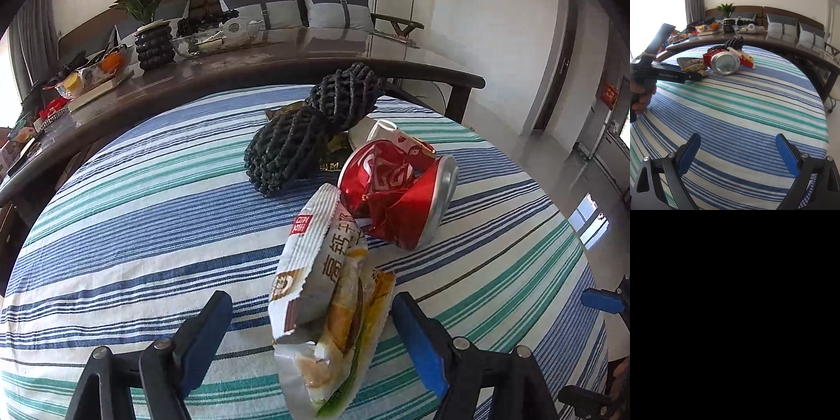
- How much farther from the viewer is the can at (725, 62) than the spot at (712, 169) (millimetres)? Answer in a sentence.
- I'd say 108 millimetres.
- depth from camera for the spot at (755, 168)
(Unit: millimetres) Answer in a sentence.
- The camera is 99 millimetres from the spot at (755, 168).
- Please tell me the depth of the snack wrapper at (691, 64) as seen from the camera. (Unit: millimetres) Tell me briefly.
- Around 212 millimetres.
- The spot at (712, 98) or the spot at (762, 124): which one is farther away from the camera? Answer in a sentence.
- The spot at (712, 98) is the more distant one.
